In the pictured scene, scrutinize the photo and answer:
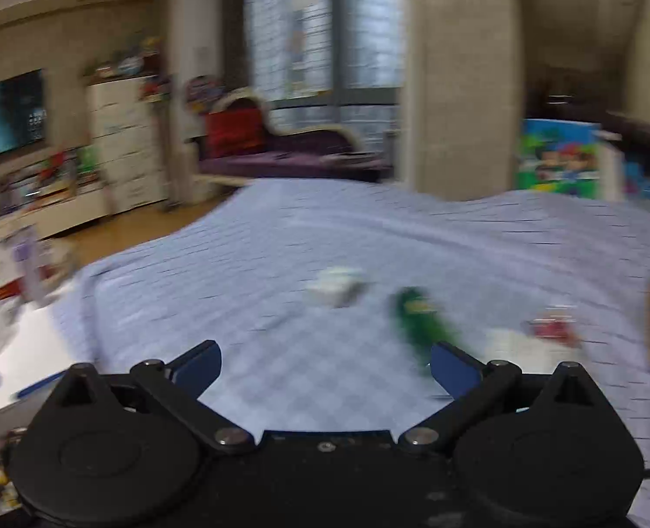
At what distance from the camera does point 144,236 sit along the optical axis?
6.362 ft

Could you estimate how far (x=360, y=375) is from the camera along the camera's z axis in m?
0.34

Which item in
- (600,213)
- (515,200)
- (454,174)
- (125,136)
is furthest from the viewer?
(125,136)

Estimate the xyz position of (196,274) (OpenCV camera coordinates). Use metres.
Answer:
(-0.253, 0.020, 0.604)

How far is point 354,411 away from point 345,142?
199.9 cm

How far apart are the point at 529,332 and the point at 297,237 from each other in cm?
53.2

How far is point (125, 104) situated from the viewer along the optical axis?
217.4 centimetres

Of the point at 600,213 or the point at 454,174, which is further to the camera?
the point at 454,174

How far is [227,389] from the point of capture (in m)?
0.33

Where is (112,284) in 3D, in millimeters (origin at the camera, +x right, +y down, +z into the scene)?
(-447, 44, 582)

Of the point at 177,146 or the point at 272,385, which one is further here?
the point at 177,146

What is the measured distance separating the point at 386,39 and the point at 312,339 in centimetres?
227.9

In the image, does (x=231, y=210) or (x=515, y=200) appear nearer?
(x=515, y=200)

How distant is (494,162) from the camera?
0.85 metres

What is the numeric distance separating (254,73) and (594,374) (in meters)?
3.01

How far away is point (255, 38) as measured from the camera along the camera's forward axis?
2.35m

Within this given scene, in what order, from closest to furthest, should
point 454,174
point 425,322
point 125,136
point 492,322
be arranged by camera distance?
point 425,322, point 492,322, point 454,174, point 125,136

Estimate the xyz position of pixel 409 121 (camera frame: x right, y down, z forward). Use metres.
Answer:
(0.281, -0.479, 0.994)

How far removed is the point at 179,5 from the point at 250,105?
120.5 centimetres

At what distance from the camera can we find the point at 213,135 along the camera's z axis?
2168 mm

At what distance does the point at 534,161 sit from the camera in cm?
77.3

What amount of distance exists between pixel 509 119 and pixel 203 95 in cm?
239.1

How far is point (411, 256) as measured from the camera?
58.4 centimetres
